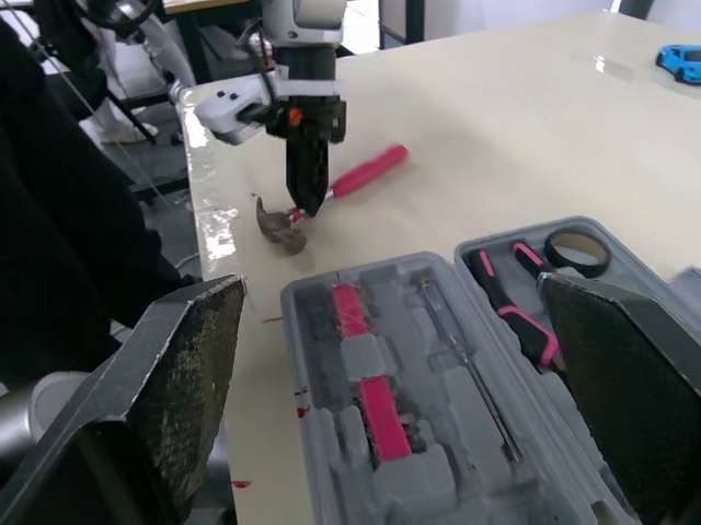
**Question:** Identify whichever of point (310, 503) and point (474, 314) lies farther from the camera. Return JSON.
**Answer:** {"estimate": "point (474, 314)"}

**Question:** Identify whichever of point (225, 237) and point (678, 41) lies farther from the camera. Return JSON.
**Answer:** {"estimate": "point (678, 41)"}

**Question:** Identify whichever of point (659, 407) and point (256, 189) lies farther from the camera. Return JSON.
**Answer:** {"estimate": "point (256, 189)"}

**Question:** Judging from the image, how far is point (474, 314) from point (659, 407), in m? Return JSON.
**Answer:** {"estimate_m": 0.220}

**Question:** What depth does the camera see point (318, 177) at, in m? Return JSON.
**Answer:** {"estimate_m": 0.366}

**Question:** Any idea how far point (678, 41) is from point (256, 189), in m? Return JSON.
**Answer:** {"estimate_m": 0.722}

